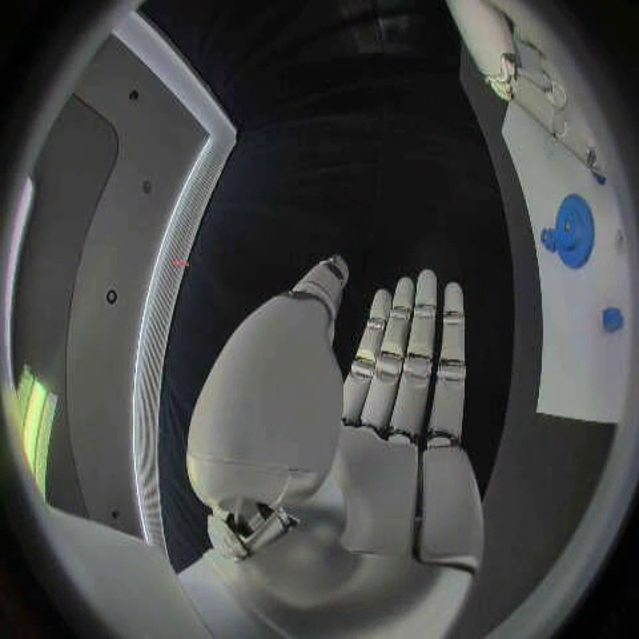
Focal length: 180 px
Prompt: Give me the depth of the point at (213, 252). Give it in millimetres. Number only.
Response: 859

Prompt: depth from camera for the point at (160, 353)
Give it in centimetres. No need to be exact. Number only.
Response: 86

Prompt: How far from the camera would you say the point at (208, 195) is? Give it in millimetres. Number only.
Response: 1015

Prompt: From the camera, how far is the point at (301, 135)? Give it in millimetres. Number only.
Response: 881

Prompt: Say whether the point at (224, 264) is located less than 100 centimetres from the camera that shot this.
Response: Yes

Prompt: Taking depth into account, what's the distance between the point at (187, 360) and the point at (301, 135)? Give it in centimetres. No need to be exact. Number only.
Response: 120

